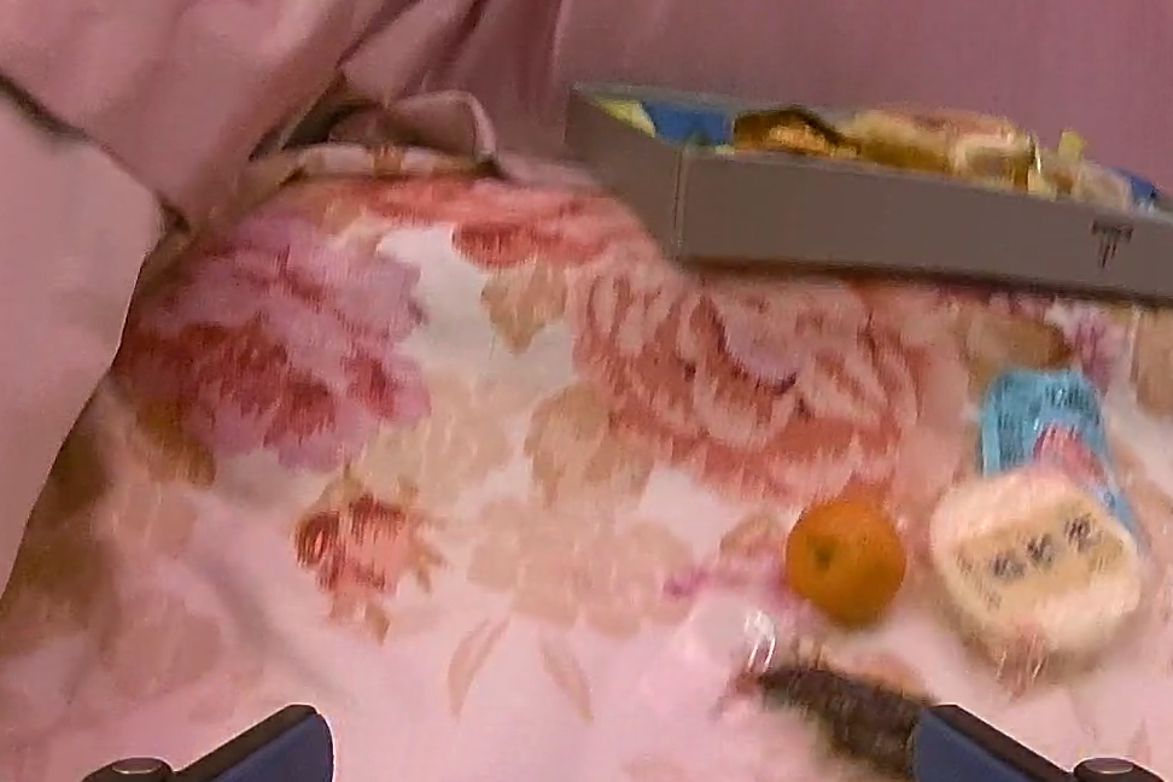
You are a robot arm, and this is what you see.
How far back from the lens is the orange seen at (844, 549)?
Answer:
approximately 251 mm
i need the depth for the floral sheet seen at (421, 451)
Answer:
approximately 276 mm
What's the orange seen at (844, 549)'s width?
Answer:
approximately 36 mm
